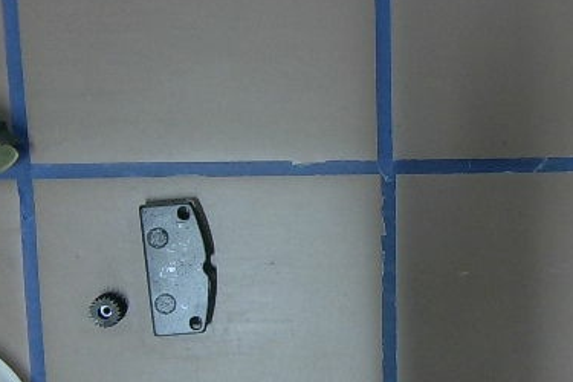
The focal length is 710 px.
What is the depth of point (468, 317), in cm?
49.0
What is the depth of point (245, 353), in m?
0.49
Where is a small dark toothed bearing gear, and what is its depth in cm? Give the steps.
Pixel: (109, 306)
Opposite edges: (94, 322), (121, 295)
Size in pixels = sqrt((121 - 94)**2 + (322 - 295)**2) = 38 px
True size ~ 2.4 cm
Depth = focal length * true size / size in pixels = 710 * 2.4 / 38 = 44.8 cm
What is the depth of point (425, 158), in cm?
47.4
